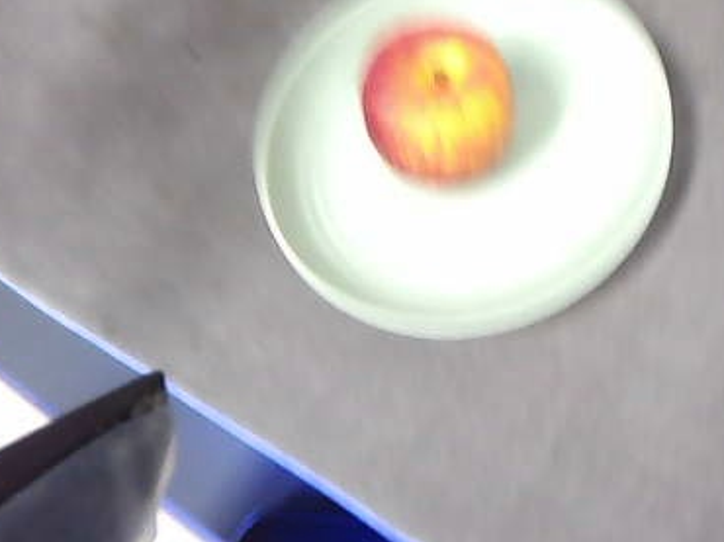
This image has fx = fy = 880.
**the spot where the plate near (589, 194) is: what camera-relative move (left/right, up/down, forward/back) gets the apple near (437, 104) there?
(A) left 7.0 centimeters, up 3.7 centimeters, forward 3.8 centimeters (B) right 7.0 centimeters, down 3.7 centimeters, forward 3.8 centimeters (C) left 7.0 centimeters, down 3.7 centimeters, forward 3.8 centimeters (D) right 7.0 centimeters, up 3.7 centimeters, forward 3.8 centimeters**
B

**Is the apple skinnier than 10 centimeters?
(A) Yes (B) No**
A

